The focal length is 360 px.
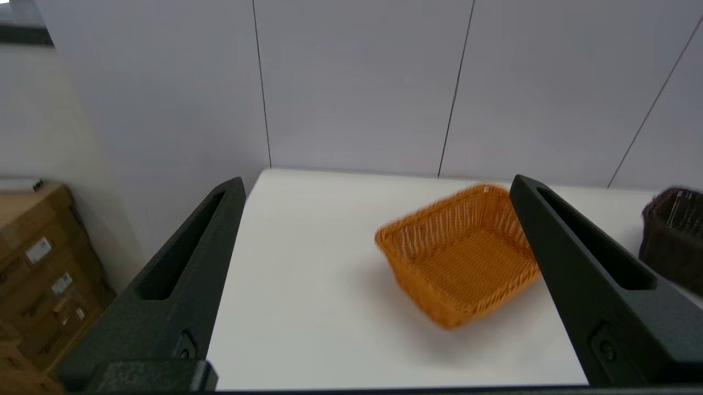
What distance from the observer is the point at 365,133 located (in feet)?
2.544

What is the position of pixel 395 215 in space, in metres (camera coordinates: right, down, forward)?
(0.076, 0.026, 0.706)

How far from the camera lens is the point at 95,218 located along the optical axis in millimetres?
1042

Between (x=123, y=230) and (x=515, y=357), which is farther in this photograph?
(x=123, y=230)

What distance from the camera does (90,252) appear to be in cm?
111.1

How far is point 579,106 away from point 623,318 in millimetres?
795

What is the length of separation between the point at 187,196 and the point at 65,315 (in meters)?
0.572

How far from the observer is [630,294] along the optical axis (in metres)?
0.074

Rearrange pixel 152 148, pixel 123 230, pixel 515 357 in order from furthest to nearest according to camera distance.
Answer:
pixel 123 230
pixel 152 148
pixel 515 357

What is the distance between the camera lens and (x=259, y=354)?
454mm

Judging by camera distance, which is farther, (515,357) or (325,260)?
(325,260)

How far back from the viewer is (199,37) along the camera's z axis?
0.671 m

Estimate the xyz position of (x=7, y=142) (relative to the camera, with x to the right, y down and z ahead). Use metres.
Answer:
(-0.900, -0.153, 0.907)

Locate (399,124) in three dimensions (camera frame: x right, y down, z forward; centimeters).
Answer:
(9.0, -16.7, 76.1)

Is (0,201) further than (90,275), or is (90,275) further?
(90,275)

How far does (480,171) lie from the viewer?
82.7cm

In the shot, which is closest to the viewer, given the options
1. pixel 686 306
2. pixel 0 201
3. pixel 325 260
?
pixel 686 306

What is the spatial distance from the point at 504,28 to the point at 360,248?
0.478m

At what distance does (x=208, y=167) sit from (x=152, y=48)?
0.274m

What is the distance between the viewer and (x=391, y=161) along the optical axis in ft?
2.674

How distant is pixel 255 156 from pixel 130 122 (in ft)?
0.928

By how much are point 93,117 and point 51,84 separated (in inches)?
5.63

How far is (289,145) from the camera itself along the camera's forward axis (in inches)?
31.58
